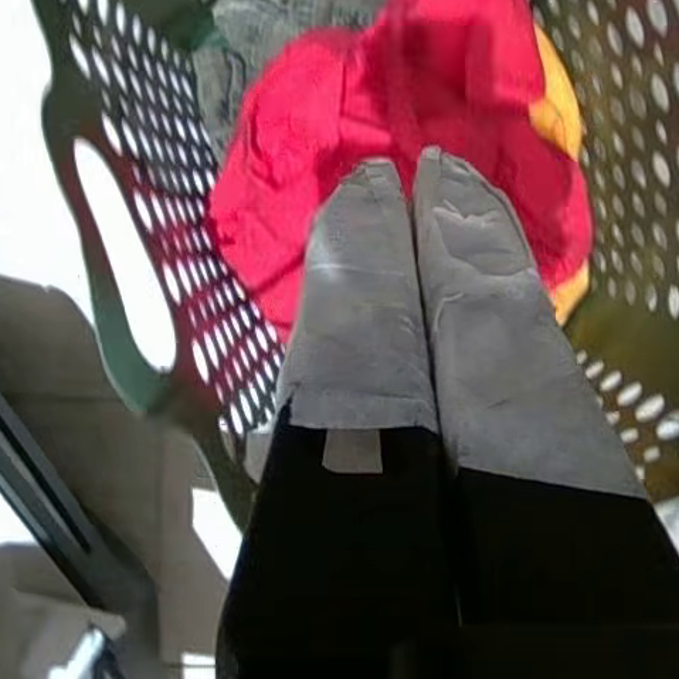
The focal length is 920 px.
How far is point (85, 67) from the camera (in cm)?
44.8
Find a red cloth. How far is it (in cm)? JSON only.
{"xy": [394, 88], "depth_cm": 50.5}
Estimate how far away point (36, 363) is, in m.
0.72
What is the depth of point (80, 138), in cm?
40.6
